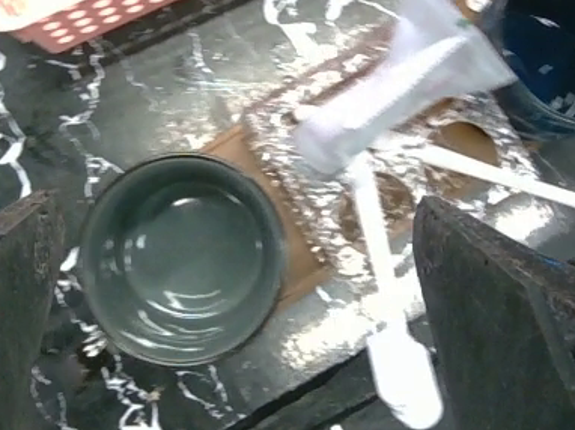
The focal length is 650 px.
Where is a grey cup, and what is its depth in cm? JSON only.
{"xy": [179, 253], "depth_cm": 35.6}
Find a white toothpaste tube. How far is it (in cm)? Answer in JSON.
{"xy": [393, 90], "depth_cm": 21.2}
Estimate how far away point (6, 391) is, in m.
0.114
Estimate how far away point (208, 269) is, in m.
0.356
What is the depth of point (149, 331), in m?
0.300
